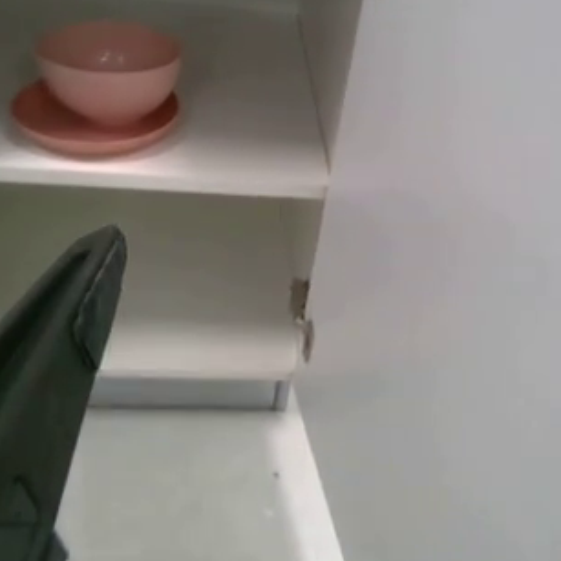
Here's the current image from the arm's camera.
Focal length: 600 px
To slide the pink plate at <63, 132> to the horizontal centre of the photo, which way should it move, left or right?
right
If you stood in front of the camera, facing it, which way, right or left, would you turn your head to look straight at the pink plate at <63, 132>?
right
